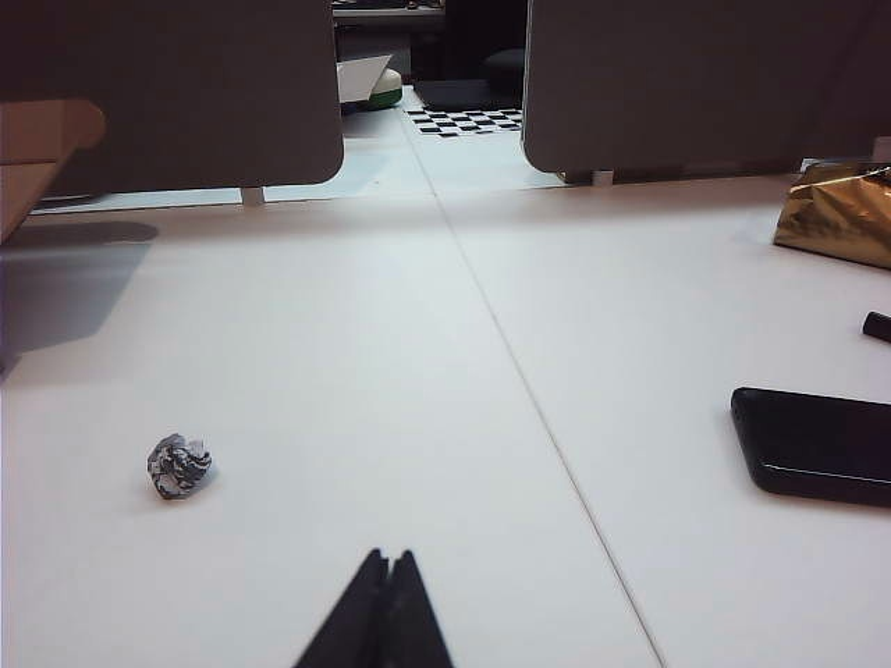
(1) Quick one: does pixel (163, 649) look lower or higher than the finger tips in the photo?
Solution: lower
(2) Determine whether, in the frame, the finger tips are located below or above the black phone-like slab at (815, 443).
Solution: below
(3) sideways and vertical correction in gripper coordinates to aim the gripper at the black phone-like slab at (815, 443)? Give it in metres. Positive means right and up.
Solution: [0.193, -0.141]
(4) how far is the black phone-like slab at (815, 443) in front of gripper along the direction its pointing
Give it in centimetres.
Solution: 19.4
